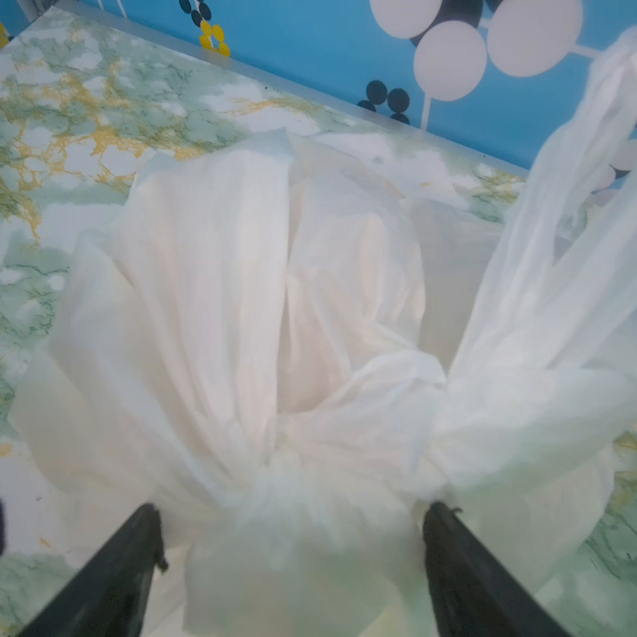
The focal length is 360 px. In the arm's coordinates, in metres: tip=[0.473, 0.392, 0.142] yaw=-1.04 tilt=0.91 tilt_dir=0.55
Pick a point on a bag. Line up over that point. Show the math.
Bag: pixel (241, 388)
Going straight down, the gripper lands at: (285, 520)
Gap right in the picture ≈ -0.010 m
Gap up in the picture ≈ 0.028 m
Picture right, in the arm's axes = (cos(yaw), sin(yaw)) = (cos(-1.04), sin(-1.04)) = (0.506, -0.862)
Picture up, in the arm's axes = (-sin(yaw), cos(yaw)) = (0.862, 0.506)
Move = gap right · picture right + gap up · picture up = -0.010 · (0.506, -0.862) + 0.028 · (0.862, 0.506) = (0.019, 0.023) m
Goal = tip + move = (0.473, 0.392) + (0.019, 0.023) = (0.492, 0.415) m
Length of the move = √(0.019² + 0.023²) = 0.030 m
Lined up before moving (within 0.02 m)? 0.030 ≥ 0.02, so no
